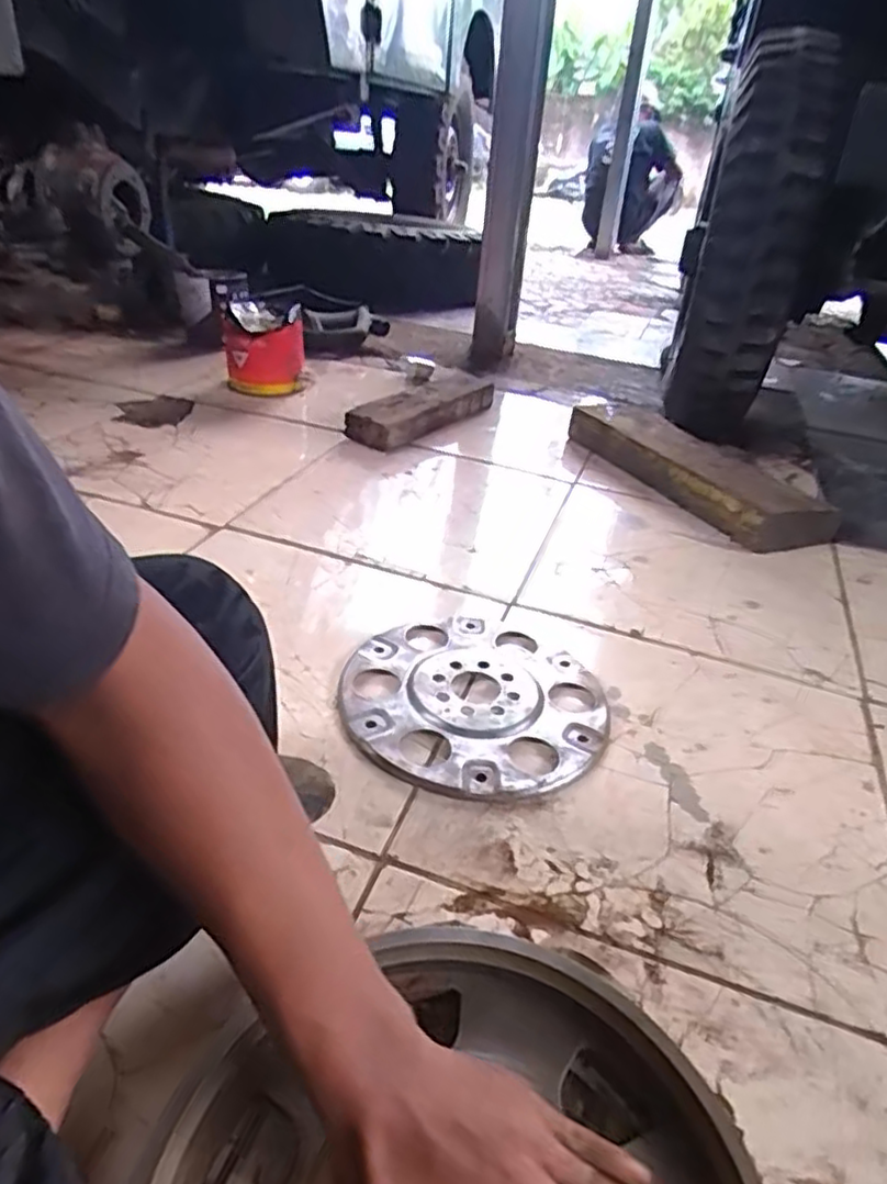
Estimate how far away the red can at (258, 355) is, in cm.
150.1
